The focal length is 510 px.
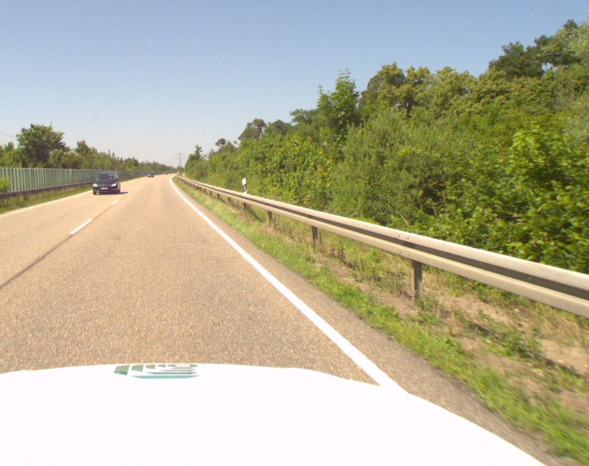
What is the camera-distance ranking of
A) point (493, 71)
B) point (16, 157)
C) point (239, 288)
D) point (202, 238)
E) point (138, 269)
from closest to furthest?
point (239, 288), point (138, 269), point (202, 238), point (16, 157), point (493, 71)

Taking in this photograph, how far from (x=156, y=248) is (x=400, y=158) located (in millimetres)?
7206

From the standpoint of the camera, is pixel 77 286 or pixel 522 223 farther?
pixel 522 223

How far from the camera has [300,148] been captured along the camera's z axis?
93.3ft

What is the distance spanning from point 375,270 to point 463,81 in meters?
61.5

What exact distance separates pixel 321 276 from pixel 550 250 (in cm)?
371

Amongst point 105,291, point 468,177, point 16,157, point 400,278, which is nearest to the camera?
point 105,291

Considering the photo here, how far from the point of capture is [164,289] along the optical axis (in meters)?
6.56

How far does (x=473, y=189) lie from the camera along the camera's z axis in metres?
13.0

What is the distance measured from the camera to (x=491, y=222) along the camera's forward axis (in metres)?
11.0

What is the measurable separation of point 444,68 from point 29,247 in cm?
6813

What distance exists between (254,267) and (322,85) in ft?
39.2

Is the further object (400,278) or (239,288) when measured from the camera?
(400,278)

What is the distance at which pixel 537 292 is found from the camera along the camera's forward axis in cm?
488

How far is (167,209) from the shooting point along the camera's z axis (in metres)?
20.6

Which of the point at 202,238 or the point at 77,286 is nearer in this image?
the point at 77,286

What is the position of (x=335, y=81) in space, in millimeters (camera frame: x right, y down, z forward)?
(1263, -5021, 17898)

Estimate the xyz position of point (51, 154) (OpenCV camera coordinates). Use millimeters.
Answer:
(-24899, -7671, 48605)

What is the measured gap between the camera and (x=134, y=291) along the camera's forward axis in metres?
6.45

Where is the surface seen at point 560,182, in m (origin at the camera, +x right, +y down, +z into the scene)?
(4.16, -0.89, 10.00)

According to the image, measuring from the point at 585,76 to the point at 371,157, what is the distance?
311 inches

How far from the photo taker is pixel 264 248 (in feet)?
33.8

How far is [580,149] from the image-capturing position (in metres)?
10.1
